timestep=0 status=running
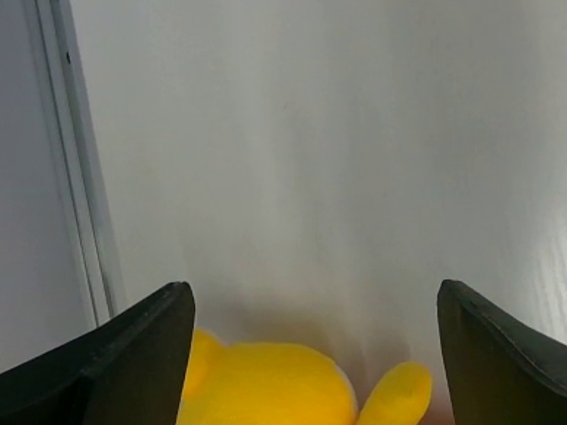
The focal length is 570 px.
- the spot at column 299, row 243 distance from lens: 33.5 cm.
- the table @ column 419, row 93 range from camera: 30.2 cm.
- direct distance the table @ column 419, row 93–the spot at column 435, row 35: 3.1 cm.
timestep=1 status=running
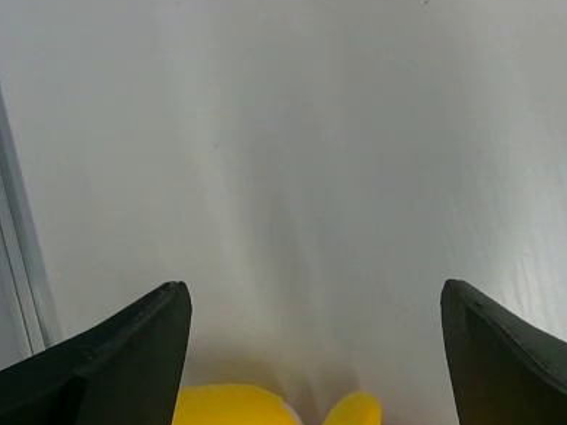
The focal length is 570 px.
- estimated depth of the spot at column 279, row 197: 32.3 cm.
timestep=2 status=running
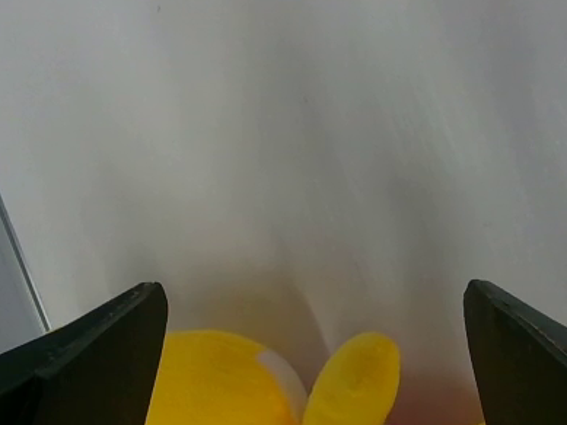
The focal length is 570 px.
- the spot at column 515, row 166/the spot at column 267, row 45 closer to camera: The spot at column 515, row 166.
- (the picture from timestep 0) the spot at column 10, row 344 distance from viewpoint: 39.4 cm.
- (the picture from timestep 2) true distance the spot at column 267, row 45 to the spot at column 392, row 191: 7.4 cm.
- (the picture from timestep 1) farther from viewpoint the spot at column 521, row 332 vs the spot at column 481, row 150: The spot at column 481, row 150.
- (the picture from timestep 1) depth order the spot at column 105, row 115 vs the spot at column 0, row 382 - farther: The spot at column 105, row 115.
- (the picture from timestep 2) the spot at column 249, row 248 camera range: 24.3 cm.
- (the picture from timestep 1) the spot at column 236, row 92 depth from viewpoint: 32.9 cm.
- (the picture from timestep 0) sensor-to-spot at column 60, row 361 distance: 9.3 cm.
